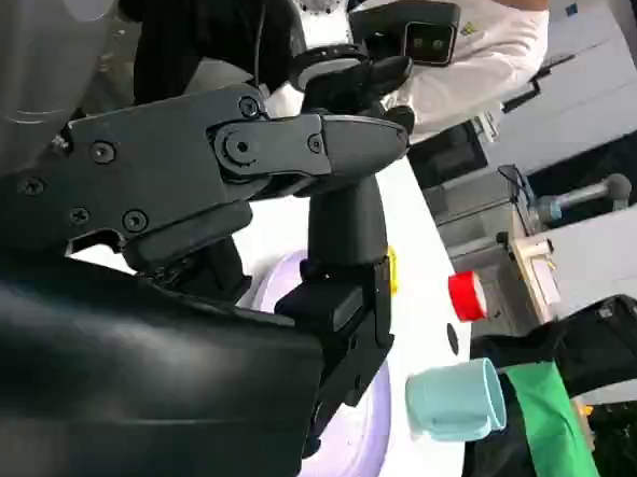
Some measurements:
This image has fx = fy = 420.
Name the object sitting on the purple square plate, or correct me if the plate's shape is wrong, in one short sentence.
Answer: The purple plate is round, not square.
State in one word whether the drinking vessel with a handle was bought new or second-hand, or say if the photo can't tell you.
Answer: Unknown
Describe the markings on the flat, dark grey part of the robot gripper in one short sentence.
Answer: It is dotted with round screw heads.
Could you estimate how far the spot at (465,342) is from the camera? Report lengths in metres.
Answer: roughly 0.762 m
